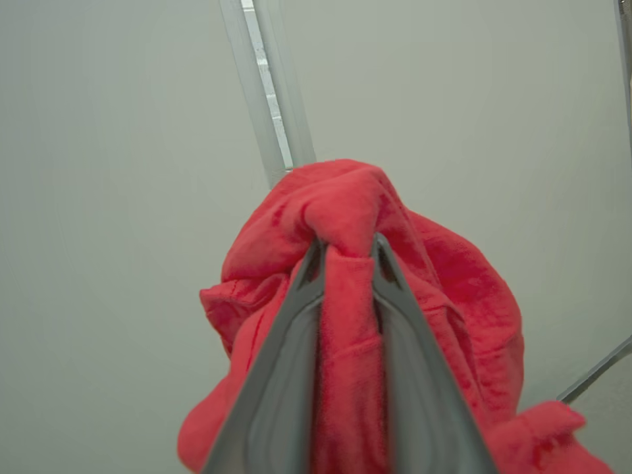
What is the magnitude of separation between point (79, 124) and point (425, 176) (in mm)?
518

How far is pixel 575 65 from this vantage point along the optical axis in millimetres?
667

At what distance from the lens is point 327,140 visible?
0.491 meters

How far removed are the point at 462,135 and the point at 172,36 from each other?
496 millimetres

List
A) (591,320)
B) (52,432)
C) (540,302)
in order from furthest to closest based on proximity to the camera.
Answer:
(591,320), (540,302), (52,432)

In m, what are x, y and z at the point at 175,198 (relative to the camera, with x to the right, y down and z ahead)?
(-0.192, -0.053, 0.449)

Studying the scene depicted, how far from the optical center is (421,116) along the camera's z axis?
543 mm

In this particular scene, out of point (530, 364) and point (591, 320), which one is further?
point (591, 320)

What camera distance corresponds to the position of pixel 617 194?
0.776 metres

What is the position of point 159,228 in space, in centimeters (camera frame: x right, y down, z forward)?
(-21.2, -1.1, 44.8)

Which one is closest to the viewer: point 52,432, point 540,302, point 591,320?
point 52,432

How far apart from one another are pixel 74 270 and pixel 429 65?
62.1 cm

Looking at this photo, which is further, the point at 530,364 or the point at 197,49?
the point at 530,364

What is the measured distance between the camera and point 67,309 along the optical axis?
0.422 meters

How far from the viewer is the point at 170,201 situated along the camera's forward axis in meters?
0.448

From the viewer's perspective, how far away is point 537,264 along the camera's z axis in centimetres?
69.7

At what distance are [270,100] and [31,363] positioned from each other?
0.465 metres

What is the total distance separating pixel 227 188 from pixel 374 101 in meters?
0.271

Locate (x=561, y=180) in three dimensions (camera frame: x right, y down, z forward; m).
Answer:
(0.563, -0.130, 0.692)

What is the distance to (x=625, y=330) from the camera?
84.9 cm

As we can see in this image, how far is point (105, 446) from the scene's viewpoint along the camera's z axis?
44.7 centimetres

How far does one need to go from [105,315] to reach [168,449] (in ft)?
0.714
